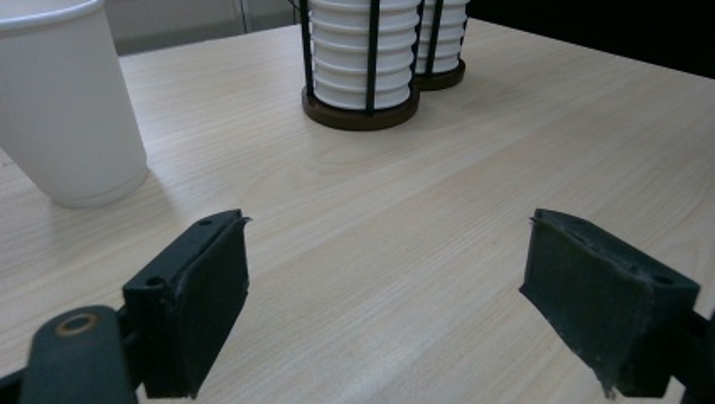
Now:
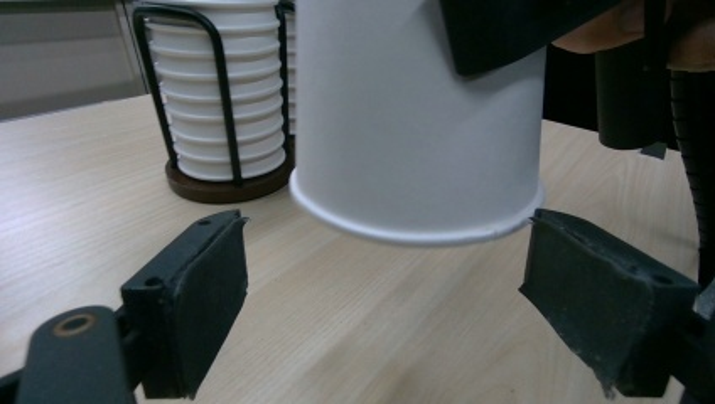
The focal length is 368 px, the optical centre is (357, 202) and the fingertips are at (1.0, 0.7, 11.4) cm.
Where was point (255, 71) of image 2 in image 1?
[403, 3]
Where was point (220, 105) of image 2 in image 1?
[366, 35]
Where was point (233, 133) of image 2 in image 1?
[374, 64]
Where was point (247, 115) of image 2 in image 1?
[390, 46]
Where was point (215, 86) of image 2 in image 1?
[364, 17]
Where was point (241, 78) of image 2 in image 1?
[392, 9]
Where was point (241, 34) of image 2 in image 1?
out of view
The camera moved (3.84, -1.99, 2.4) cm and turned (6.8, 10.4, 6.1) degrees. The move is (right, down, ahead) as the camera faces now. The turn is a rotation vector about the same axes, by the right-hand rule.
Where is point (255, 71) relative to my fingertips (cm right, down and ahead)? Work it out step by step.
Same point in image 1: (403, 3)
Lens distortion: small
With the camera's turn undone = (403, 3) rotated by (-6.8, -10.4, -6.1) degrees = (317, 56)
Shift in x = 317 - 255 = 62 px
Pixels from centre = 317 - 357 = -40 px
Depth = (focal length · move right - pixels from centre · move ahead) / shift = (368 · 3.84 - (-40) · 2.4) / 62 = (1413.12 - (-96)) / 62 = 1509.12 / 62 = 24.3 cm
Right of the camera = (x - centre x) · depth / focal length = (255 - 357) · 24.3 / 368 = -6.7 cm
Down from the camera = (y - centre y) · depth / focal length = (71 - 202) · 24.3 / 368 = -8.7 cm
Offset = (right, down, depth) - fingertips = (-6.7, -8.7, 24.3) - (1.0, 0.7, 11.4) = (-7.7, -9.4, 12.9) cm
Between the fingers? no
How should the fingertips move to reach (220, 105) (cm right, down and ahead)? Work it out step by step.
Same point in image 1: (366, 35)
Lens distortion: small
With the camera's turn undone = (366, 35) rotated by (-6.8, -10.4, -6.1) degrees = (285, 87)
Shift in x = 285 - 220 = 65 px
Pixels from centre = 285 - 357 = -72 px
Depth = (focal length · move right - pixels from centre · move ahead) / shift = (368 · 3.84 - (-72) · 2.4) / 65 = (1413.12 - (-172.8)) / 65 = 1585.92 / 65 = 24.4 cm
Right of the camera ≈ -9.2 cm
Down from the camera ≈ -6.5 cm
Offset = (right, down, depth) - fingertips = (-9.2, -6.5, 24.4) - (1.0, 0.7, 11.4) = (-10.2, -7.2, 13.0) cm
Between the fingers? no
